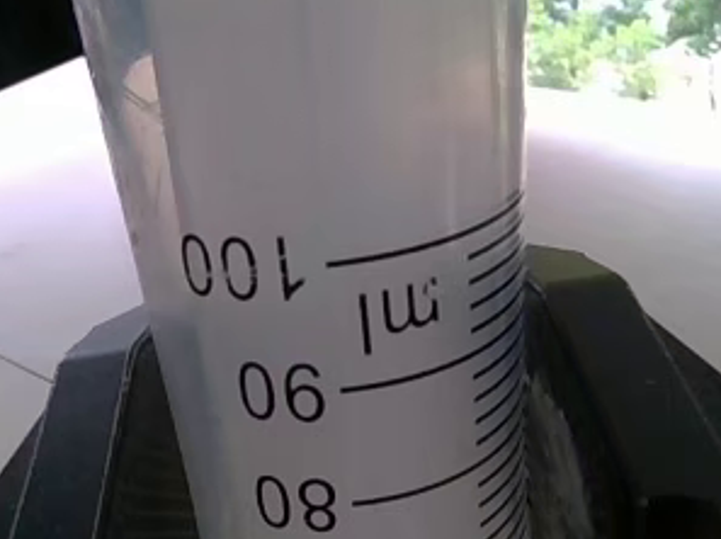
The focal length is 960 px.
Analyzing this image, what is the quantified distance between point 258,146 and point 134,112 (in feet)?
0.03

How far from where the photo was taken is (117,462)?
0.07 metres

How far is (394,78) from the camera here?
0.223 ft

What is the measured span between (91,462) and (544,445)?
0.04 m

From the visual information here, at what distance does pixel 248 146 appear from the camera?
0.07 m

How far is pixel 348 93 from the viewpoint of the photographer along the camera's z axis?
6.7cm

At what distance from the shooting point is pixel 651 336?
0.07 m

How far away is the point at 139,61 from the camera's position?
0.224 ft

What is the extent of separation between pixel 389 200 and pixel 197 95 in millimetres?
16

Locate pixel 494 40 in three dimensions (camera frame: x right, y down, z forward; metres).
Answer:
(0.010, -0.017, 0.072)

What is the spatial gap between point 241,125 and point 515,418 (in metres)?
0.04

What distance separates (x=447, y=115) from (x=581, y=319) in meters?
0.02

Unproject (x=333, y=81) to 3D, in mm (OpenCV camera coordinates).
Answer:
(-2, -13, 67)

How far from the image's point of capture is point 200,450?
0.258 feet

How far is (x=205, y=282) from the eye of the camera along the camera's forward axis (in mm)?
72

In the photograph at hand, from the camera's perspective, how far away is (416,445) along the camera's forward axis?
0.253 ft

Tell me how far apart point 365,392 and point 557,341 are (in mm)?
16

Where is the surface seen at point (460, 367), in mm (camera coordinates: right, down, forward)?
(8, 8, 77)
